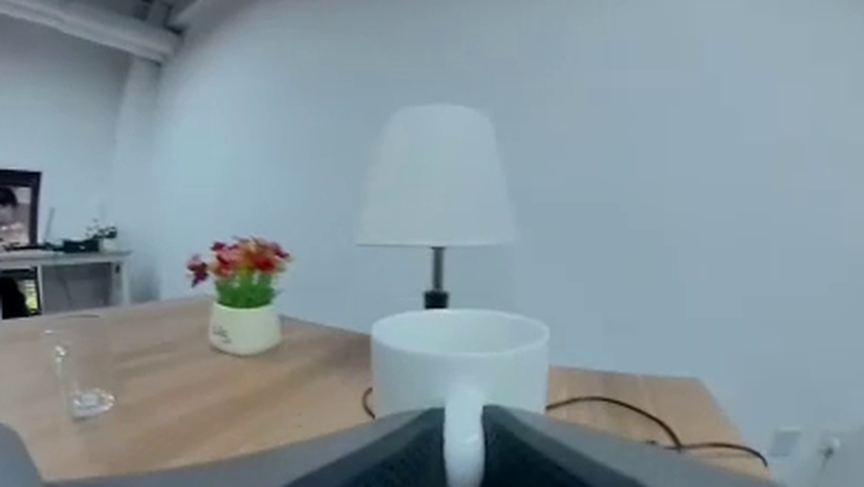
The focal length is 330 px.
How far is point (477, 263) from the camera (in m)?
0.671
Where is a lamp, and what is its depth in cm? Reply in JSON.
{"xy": [437, 186], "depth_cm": 34.7}
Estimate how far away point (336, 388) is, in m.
0.404
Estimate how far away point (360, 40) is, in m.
0.850
